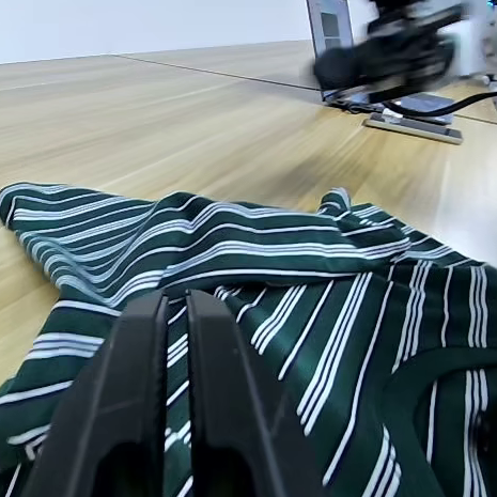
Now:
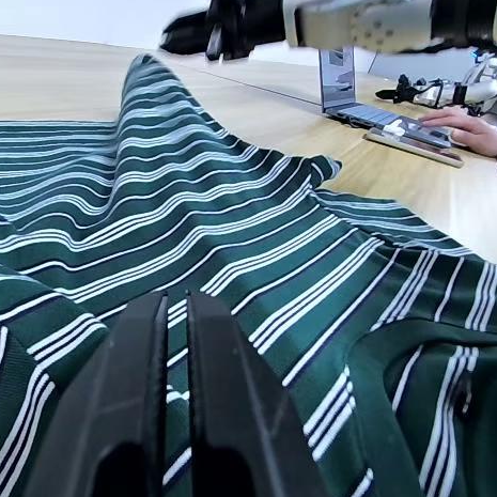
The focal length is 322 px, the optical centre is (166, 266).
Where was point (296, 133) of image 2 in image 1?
[295, 129]
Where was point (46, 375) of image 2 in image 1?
hidden
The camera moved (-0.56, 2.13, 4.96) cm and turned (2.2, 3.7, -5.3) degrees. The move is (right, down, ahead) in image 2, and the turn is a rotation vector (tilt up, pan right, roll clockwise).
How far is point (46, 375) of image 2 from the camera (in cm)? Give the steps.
Same point in image 1: hidden, so can't triangulate
Depth ≈ 12.1 cm
